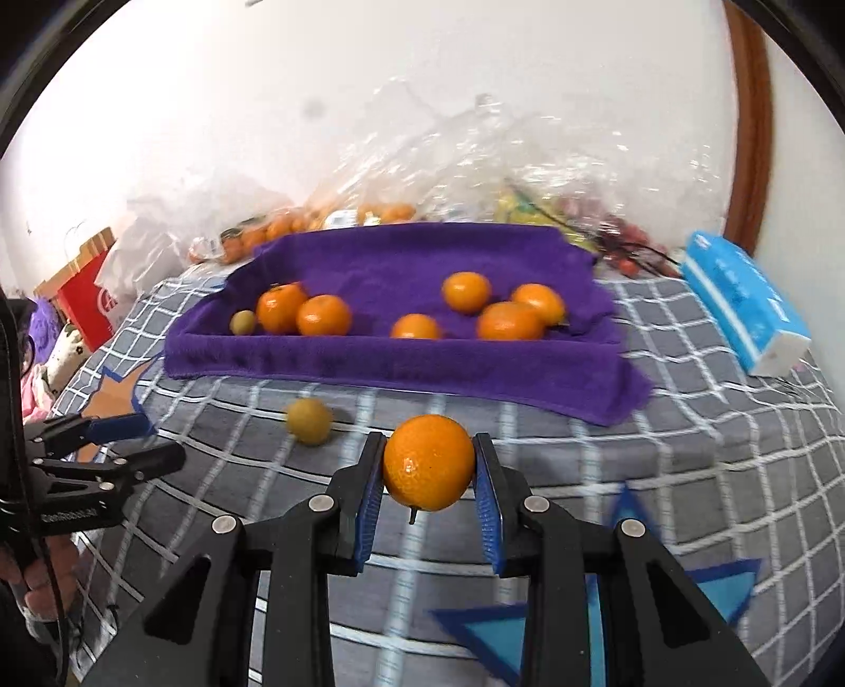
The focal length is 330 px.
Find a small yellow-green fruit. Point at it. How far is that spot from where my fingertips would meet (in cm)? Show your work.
Where the fingertips would meet: at (431, 449), depth: about 12.9 cm
Small yellow-green fruit: at (309, 418), depth: about 17.1 cm
Ahead = object depth - fingertip depth = 17.1 - 12.9 = 4.2 cm
Right of the fingertips: about -6.7 cm
Down from the fingertips: about -0.3 cm
Distance = sqrt(ahead^2 + right^2 + down^2) = sqrt(4.2^2 + (-6.7)^2 + (-0.3)^2) = 7.9 cm
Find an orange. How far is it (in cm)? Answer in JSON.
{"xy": [324, 316], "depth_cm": 22.7}
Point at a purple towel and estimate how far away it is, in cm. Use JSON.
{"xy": [388, 272], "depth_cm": 32.4}
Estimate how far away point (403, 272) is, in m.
0.322
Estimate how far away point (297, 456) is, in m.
0.172
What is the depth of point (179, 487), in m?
0.147
